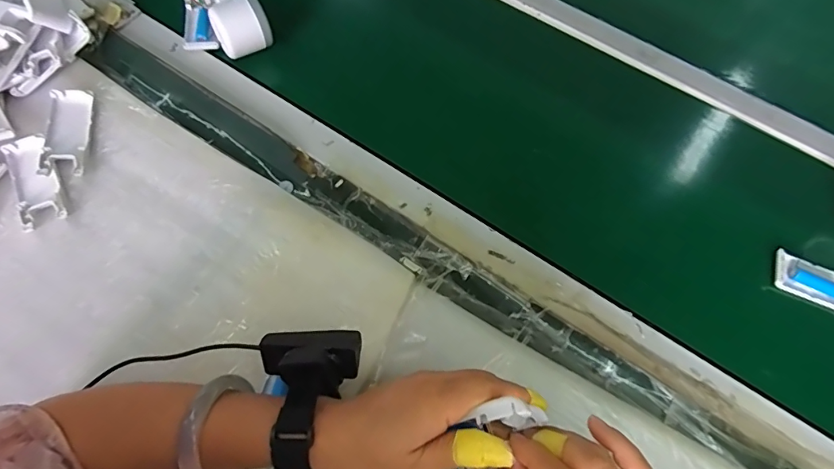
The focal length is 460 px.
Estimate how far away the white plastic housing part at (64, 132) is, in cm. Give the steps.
Endpoints: (85, 91), (75, 175)
Actual span ≈ 8.8 cm
Span in the image = √((85 - 75)² + (175 - 91)²) = 85 px
Distance from the camera = focal length × actual span / span in the image = 460 × 8.8 / 85 = 47.6 cm
